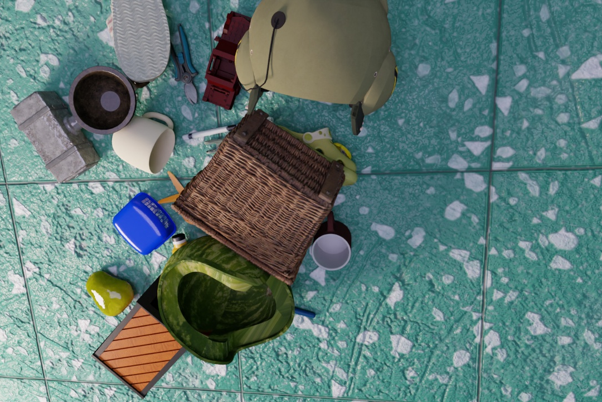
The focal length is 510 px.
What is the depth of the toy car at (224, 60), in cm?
93.6
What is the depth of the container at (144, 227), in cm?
106.5
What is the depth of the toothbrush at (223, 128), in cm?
99.4
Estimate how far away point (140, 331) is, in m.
1.01
